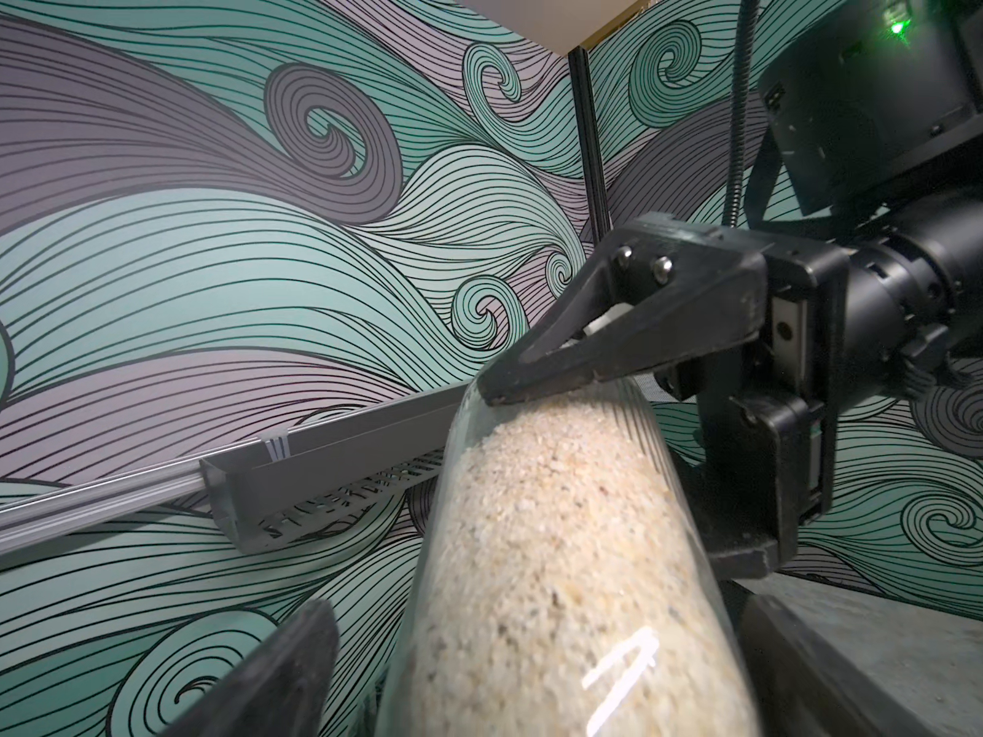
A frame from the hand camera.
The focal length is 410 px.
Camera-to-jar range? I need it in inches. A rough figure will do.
3 inches
